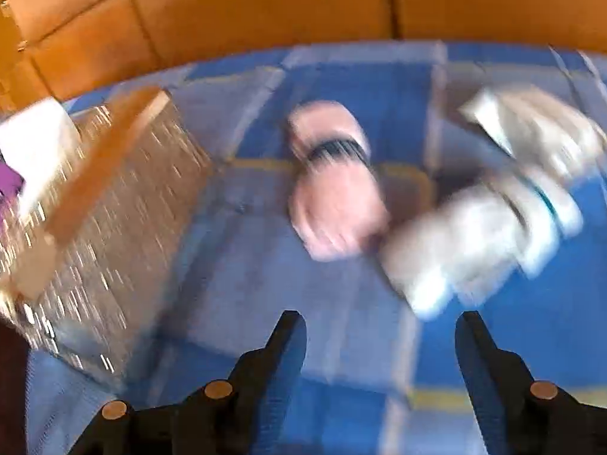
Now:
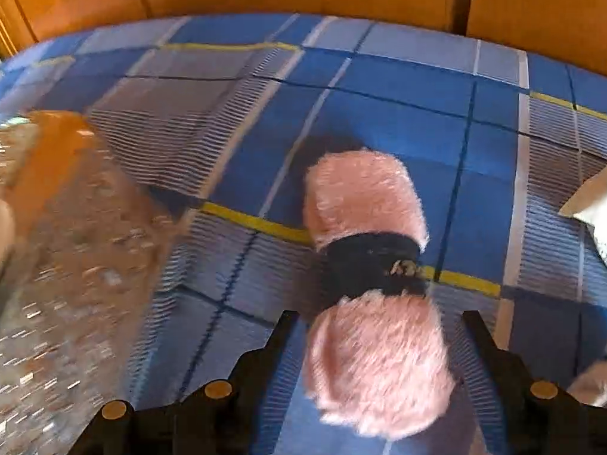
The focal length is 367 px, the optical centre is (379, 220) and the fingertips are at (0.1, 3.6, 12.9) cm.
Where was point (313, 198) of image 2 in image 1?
[296, 137]
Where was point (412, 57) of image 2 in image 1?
[361, 61]
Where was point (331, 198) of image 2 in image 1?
[306, 133]
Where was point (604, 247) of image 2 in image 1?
[496, 135]
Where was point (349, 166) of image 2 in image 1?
[314, 113]
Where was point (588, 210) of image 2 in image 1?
[472, 109]
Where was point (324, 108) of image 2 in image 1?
[302, 100]
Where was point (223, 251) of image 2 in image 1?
[243, 183]
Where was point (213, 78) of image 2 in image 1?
[224, 97]
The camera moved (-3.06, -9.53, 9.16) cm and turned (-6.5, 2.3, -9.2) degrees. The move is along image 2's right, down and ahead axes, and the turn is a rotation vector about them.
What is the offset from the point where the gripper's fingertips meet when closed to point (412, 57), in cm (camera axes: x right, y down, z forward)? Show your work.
Match in image 1: (361, 61)
Lens distortion: too large to triangulate
Estimated depth ≈ 26.7 cm
Right of the camera ≈ 2.7 cm
Down from the camera ≈ -12.8 cm
From the fingertips = (right, down, depth) - fingertips = (2.7, -12.8, 26.7) - (0.1, 3.6, 12.9) = (2.6, -16.4, 13.8) cm
Between the fingers? no
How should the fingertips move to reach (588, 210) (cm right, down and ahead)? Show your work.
Match in image 1: (472, 109)
Lens distortion: noticeable, but triangulation still works here
Corrected for the turn = (472, 109) rotated by (6.5, -2.3, 9.2) degrees = (480, 79)
Parallax in y = 79 - 210 = -131 px
Pixels from centre = 79 - 220 = -141 px
Depth = (focal length × move down - pixels from centre × move ahead) / parallax = (367 × (-9.53) - (-141) × 9.16) / (-131) = (-3497.51 - (-1291.56)) / (-131) = -2205.95 / (-131) = 16.8 cm
Right of the camera ≈ 10.8 cm
Down from the camera ≈ -0.6 cm
From the fingertips = (right, down, depth) - fingertips = (10.8, -0.6, 16.8) - (0.1, 3.6, 12.9) = (10.7, -4.2, 3.9) cm
Between the fingers? no
